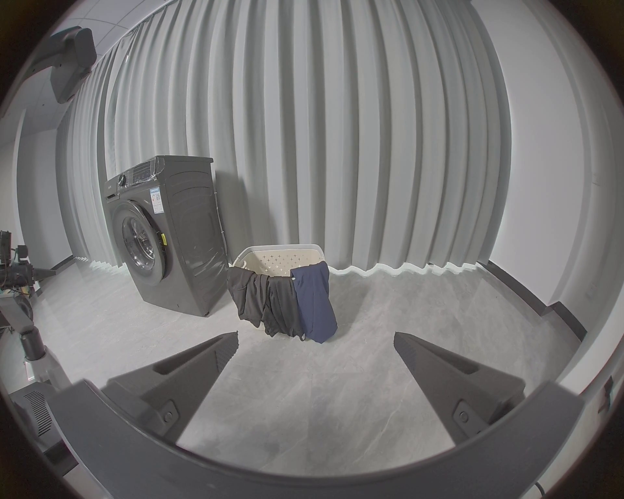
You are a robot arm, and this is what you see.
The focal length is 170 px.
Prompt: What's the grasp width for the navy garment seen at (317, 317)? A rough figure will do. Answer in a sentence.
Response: Measured across, the navy garment seen at (317, 317) comes to 12 centimetres.

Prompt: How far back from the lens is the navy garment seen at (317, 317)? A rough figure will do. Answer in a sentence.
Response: The range from the camera to the navy garment seen at (317, 317) is 64 centimetres.

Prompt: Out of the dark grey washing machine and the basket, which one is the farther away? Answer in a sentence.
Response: Of the two, the dark grey washing machine and the basket, the farther is the basket.

